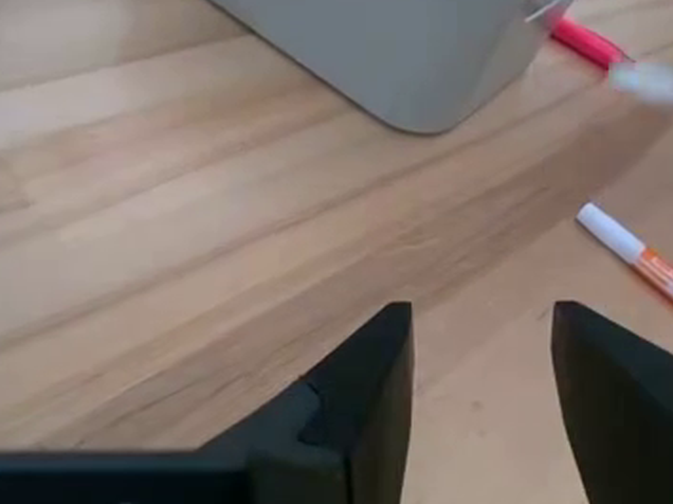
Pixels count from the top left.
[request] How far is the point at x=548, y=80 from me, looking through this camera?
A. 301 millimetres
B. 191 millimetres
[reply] A.
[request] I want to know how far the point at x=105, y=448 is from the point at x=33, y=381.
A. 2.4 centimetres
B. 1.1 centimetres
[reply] A.
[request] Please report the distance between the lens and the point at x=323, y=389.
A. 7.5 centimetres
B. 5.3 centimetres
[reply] A.
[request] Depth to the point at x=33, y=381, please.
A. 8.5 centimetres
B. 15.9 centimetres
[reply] B.
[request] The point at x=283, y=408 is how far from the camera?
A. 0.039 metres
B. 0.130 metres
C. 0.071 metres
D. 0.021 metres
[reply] C.
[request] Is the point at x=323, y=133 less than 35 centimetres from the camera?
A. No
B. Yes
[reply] B.
